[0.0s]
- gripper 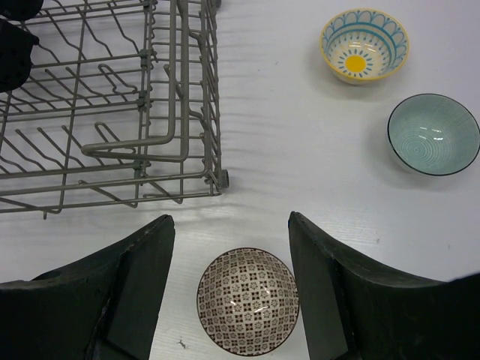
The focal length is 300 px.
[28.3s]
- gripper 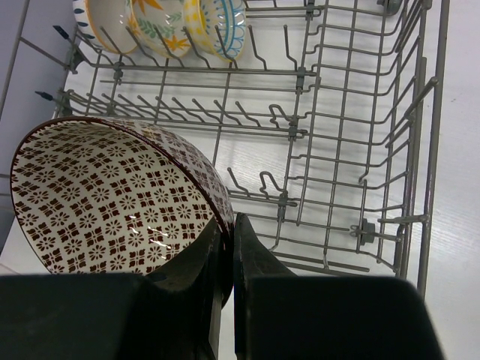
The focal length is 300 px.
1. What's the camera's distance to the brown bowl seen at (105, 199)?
7.2 in
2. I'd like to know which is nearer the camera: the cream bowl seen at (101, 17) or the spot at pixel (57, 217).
The spot at pixel (57, 217)
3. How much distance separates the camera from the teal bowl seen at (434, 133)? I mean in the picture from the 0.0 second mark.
15.9 in
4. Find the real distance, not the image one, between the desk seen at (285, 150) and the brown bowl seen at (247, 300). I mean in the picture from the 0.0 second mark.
8.5 in
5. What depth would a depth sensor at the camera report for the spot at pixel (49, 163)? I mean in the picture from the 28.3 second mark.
5.7 in
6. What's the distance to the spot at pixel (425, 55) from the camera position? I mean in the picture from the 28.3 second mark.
16.3 in
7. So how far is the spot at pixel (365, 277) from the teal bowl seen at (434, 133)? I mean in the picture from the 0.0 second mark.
16.4 in
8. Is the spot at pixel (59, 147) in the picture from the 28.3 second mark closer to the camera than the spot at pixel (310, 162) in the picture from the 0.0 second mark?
Yes
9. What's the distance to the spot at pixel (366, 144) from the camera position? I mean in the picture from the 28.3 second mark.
15.7 in
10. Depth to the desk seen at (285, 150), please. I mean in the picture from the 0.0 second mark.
17.3 in
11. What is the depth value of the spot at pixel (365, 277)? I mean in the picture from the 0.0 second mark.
2.7 in
